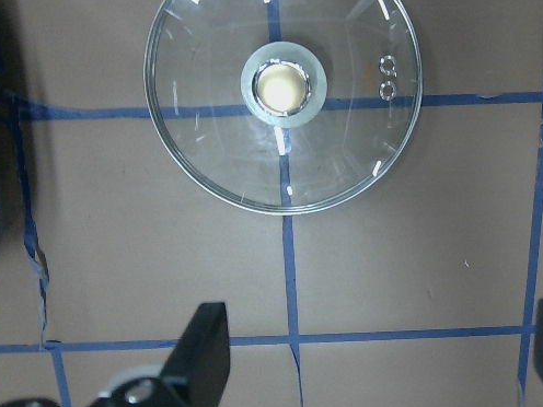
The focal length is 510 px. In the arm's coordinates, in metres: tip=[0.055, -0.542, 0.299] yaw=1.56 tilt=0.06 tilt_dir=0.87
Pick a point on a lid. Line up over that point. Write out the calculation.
Lid: pixel (285, 79)
Where the gripper would land: (347, 147)
Gap right in the picture ≈ -0.048 m
Gap up in the picture ≈ 0.063 m
Picture right, in the arm's axes = (cos(yaw), sin(yaw)) = (cos(1.56), sin(1.56)) = (0.011, 1.000)
Picture up, in the arm's axes = (-sin(yaw), cos(yaw)) = (-1.000, 0.011)
Move = gap right × picture right + gap up × picture up = -0.048 × (0.011, 1.000) + 0.063 × (-1.000, 0.011) = (-0.064, -0.047) m
New position = tip + move = (0.055, -0.542) + (-0.064, -0.047) = (-0.009, -0.589) m
Distance to move = √((-0.064)² + (-0.047)²) = 0.079 m
Already lined up (within 0.02 m)? 0.079 ≥ 0.02, so no
